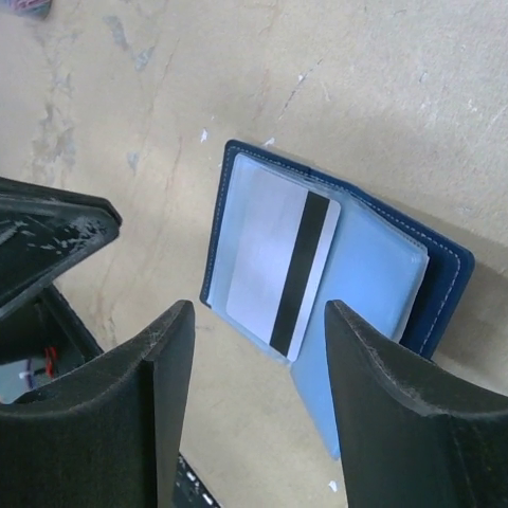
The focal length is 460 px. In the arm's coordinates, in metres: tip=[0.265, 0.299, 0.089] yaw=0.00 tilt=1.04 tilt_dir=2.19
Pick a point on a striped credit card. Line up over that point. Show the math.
Striped credit card: pixel (290, 219)
Where the gripper would land: (364, 285)
Error right in the image ≈ -0.047 m
Error up in the image ≈ 0.027 m
Image right, in the arm's axes = (cos(yaw), sin(yaw)) = (cos(0.00), sin(0.00)) = (1.000, 0.000)
Image up, in the arm's axes = (-sin(yaw), cos(yaw)) = (0.000, 1.000)
Move = error right * image right + error up * image up = -0.047 * (1.000, 0.000) + 0.027 * (0.000, 1.000) = (-0.047, 0.027) m
New position = tip + move = (0.265, 0.299) + (-0.047, 0.027) = (0.218, 0.326) m
Distance to move = sqrt((-0.047)^2 + 0.027^2) = 0.054 m
Already lined up (within 0.02 m)? 0.054 >= 0.02, so no
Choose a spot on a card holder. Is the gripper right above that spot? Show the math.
Card holder: pixel (396, 270)
Where the gripper would land: (364, 285)
Error right in the image ≈ 0.017 m
Error up in the image ≈ 0.009 m
Image right, in the arm's axes = (cos(yaw), sin(yaw)) = (cos(0.00), sin(0.00)) = (1.000, 0.000)
Image up, in the arm's axes = (-sin(yaw), cos(yaw)) = (0.000, 1.000)
Move = error right * image right + error up * image up = 0.017 * (1.000, 0.000) + 0.009 * (0.000, 1.000) = (0.017, 0.009) m
New position = tip + move = (0.265, 0.299) + (0.017, 0.009) = (0.282, 0.308) m
Distance to move = sqrt(0.017^2 + 0.009^2) = 0.019 m
Lined up (within 0.02 m)? 0.019 < 0.02, so yes
